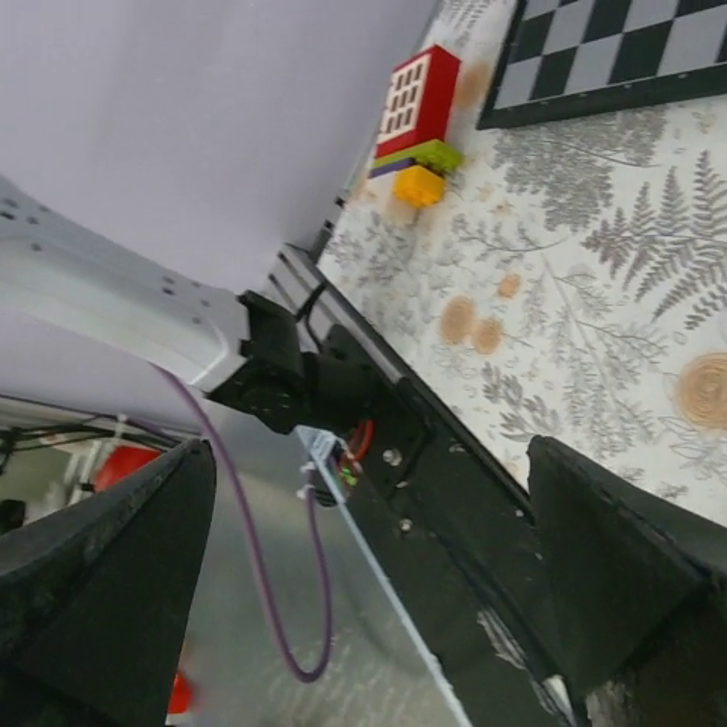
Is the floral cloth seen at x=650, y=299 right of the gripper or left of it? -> right
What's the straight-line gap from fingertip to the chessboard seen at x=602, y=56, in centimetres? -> 38.4
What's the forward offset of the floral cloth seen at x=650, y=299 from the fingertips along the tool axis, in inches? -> 7.6
